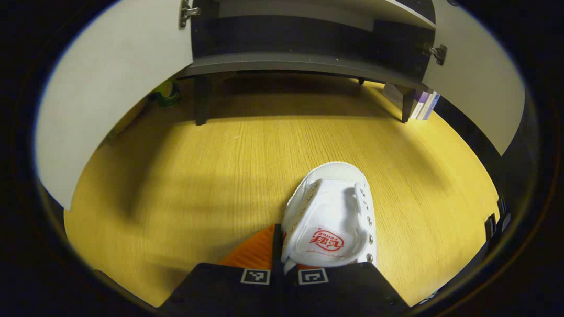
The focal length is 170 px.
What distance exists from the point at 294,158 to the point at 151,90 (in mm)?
210

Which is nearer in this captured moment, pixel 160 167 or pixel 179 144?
pixel 160 167

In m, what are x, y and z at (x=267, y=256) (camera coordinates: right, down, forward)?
(-0.010, 0.075, 0.095)

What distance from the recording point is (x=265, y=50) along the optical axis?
0.241 m

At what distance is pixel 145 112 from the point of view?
31.8 cm

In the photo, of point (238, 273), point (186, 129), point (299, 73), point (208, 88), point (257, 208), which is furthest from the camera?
point (299, 73)

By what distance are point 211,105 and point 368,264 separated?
0.395 metres

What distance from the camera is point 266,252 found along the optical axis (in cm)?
10.0

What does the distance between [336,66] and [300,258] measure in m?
0.257

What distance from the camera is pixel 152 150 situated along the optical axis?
237 millimetres

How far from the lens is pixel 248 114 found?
0.316 m

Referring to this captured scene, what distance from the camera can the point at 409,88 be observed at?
258 millimetres

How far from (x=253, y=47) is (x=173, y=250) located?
411 millimetres

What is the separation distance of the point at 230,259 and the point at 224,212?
0.319 feet

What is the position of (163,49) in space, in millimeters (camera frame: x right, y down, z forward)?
(-129, -130, 108)

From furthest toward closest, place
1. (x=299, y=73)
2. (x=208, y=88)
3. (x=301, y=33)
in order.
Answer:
1. (x=299, y=73)
2. (x=301, y=33)
3. (x=208, y=88)

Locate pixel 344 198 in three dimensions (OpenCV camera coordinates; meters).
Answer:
(0.054, 0.040, 0.133)

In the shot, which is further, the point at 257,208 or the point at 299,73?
the point at 299,73

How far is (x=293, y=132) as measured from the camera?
0.285m

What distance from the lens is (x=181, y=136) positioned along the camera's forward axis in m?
0.266

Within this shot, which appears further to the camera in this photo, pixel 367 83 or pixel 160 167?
pixel 367 83

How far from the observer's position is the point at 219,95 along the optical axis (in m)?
0.370

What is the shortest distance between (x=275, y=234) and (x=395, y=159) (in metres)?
0.247
